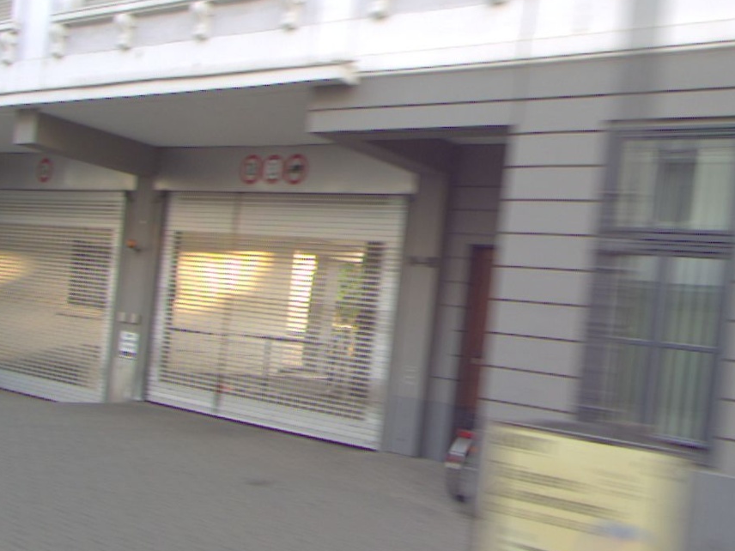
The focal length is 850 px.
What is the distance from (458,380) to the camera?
991 cm

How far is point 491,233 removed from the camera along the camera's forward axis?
9.74 meters

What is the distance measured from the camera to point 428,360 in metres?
9.98

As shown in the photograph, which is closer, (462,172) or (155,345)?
(462,172)

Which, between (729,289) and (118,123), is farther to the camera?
(118,123)

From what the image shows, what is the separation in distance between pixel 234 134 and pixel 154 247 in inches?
110

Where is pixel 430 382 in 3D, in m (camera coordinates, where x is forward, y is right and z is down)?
(10.01, 0.76, 1.22)

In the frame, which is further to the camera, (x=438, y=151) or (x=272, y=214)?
(x=272, y=214)

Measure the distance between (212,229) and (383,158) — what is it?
157 inches

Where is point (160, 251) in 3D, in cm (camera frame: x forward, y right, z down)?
(1348, -299, -30)

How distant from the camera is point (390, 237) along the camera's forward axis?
34.7ft

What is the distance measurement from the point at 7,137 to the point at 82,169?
1.09 m

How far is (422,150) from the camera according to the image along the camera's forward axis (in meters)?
9.69

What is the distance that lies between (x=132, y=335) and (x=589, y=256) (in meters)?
8.77

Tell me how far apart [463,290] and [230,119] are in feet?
11.3

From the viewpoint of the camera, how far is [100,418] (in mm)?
11243

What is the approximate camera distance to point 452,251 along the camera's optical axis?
10.1 meters

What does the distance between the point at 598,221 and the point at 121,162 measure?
335 inches

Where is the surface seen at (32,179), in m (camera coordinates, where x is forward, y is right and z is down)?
(15.94, -5.58, -1.50)

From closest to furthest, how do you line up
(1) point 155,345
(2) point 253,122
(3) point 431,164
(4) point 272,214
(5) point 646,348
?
(5) point 646,348
(3) point 431,164
(2) point 253,122
(4) point 272,214
(1) point 155,345

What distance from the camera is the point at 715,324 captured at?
6.51 metres

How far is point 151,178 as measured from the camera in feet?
45.0

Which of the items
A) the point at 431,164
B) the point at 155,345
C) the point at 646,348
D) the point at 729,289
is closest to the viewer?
the point at 729,289
